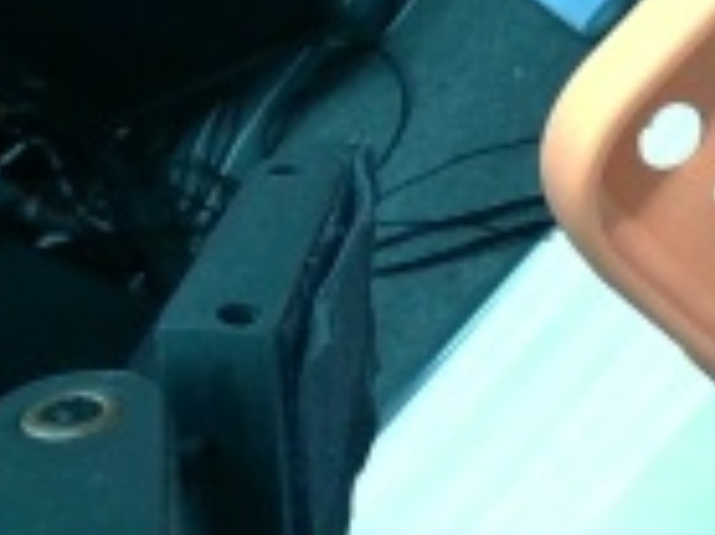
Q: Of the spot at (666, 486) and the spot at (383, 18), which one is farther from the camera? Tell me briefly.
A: Looks like the spot at (383, 18).
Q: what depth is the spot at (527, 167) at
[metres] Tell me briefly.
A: It's about 1.32 m away.
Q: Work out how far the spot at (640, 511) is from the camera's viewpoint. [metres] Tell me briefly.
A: 0.25 m or so.
